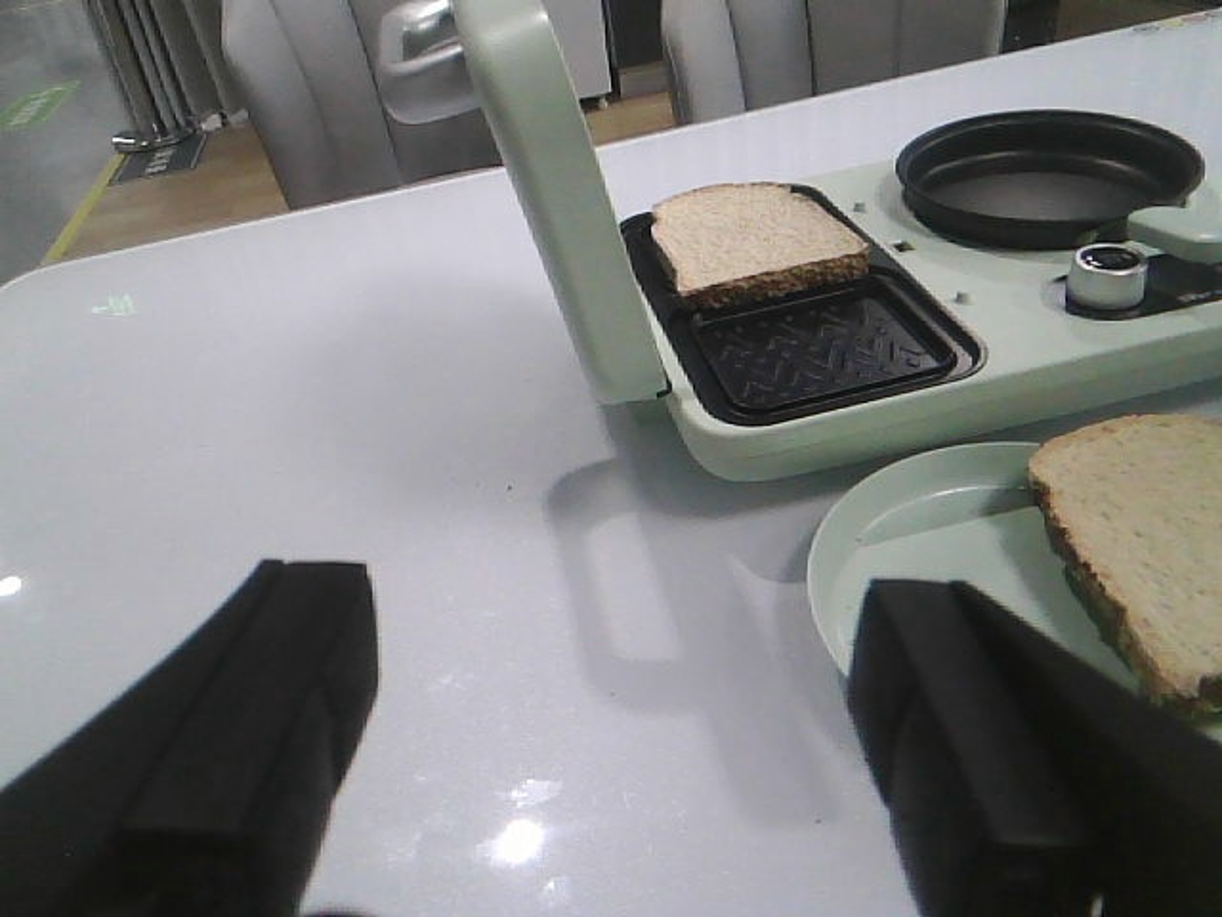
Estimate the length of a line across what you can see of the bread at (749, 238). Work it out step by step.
Real span ≈ 10.5 cm
Edges: (663, 258), (839, 219)
Apparent span = √((839 - 663)² + (258 - 219)²) = 180 px
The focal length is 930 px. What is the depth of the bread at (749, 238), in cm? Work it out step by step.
Distance = focal length × real span / apparent span = 930 × 10.5 / 180 = 54.2 cm
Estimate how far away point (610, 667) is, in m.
0.398
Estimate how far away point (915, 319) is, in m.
0.473
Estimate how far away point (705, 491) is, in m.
0.476
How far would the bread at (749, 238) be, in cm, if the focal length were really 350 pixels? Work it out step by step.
Distance = focal length × real span / apparent span = 350 × 10.5 / 180 = 20.4 cm
